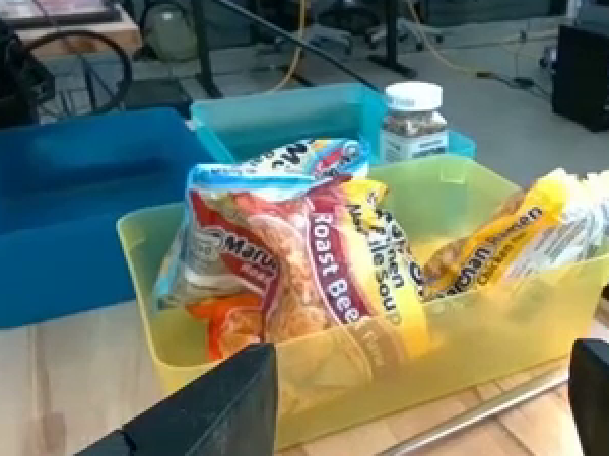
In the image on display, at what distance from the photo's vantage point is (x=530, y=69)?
4.383 m

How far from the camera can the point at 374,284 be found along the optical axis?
1.012ft

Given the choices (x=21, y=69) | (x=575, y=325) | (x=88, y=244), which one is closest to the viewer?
(x=575, y=325)

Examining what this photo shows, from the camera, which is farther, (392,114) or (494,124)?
(494,124)

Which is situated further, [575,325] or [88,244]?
[88,244]

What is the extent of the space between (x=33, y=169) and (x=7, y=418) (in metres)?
0.338

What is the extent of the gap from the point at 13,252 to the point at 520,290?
0.306m

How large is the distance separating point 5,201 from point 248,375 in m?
0.612

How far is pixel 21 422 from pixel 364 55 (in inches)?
190.29

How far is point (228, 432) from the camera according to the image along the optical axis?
0.080 meters

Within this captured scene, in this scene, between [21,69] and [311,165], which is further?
[21,69]

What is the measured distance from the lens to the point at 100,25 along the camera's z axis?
1668 millimetres

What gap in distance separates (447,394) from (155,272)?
198 mm

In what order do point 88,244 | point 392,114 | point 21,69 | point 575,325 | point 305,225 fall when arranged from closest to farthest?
1. point 305,225
2. point 575,325
3. point 88,244
4. point 392,114
5. point 21,69

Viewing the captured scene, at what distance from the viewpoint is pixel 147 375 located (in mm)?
394

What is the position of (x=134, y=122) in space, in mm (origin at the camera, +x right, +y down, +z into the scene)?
(-163, -102, 674)

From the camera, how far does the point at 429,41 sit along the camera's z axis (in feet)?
16.703

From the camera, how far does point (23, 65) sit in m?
0.622

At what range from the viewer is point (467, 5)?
5416 millimetres

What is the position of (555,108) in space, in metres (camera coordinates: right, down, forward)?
(1.376, -0.657, 3.530)

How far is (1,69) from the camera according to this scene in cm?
60.8

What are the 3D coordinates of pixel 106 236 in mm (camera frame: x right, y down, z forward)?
(-126, 6, 443)

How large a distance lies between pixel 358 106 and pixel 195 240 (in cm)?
41.9
